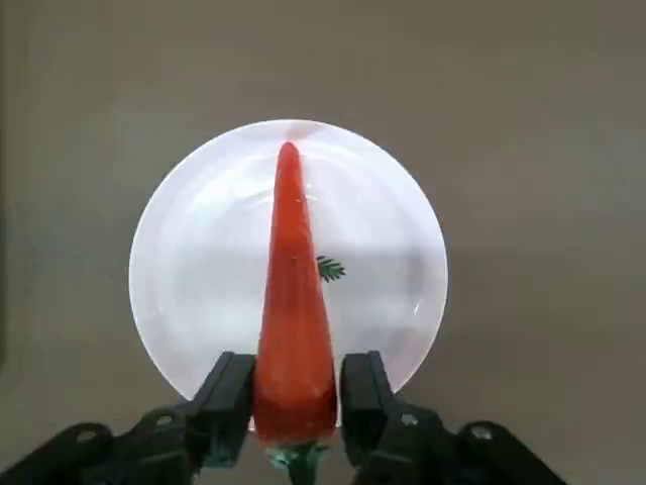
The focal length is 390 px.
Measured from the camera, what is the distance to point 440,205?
251mm

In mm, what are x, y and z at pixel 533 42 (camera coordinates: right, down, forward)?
(134, -132, 250)

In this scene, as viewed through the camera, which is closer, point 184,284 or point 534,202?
point 184,284

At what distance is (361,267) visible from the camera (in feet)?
0.801

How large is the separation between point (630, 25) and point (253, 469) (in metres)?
0.381

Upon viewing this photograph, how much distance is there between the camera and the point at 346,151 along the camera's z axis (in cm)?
23.0

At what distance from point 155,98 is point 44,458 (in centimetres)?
20.5

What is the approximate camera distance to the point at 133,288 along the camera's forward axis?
0.220 metres

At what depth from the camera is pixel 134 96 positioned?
0.231m

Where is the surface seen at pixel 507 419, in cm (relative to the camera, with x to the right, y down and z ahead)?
(12.4, 11.9, 26.5)

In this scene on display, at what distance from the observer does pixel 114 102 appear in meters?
0.230

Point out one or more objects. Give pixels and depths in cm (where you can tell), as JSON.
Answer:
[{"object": "pink plate", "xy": [203, 254], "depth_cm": 23.2}, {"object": "toy carrot", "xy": [294, 304]}]

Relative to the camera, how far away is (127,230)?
0.773ft

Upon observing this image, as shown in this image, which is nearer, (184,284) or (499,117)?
(184,284)

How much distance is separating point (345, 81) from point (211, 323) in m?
0.170

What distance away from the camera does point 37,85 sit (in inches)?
8.91

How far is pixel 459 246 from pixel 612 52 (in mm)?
163
